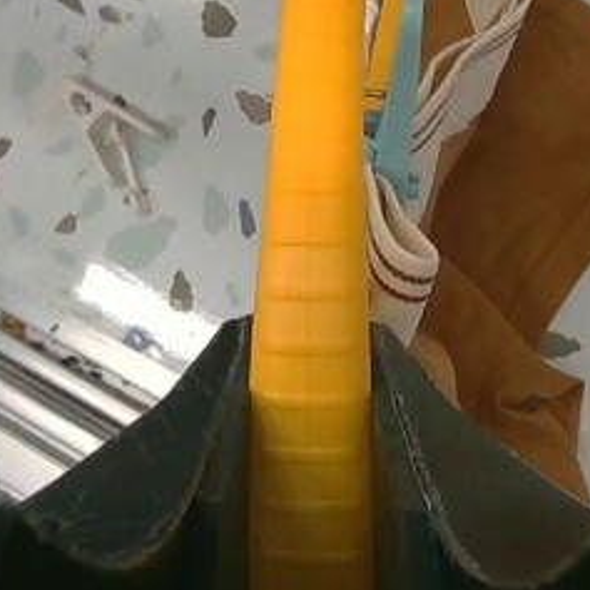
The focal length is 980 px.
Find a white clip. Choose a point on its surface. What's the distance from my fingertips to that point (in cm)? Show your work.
Where the fingertips would meet: at (311, 344), depth ≈ 14.9 cm
White clip: at (105, 113), depth ≈ 43.5 cm
Ahead = object depth - fingertip depth = 43.5 - 14.9 = 28.6 cm
Right of the fingertips ≈ -9.4 cm
Down from the fingertips ≈ -6.8 cm
Straight-line distance = sqrt(ahead^2 + right^2 + down^2) = sqrt(28.6^2 + (-9.4)^2 + (-6.8)^2) = 30.9 cm
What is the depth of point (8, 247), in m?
0.443
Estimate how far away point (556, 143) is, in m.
0.378
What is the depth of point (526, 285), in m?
0.377
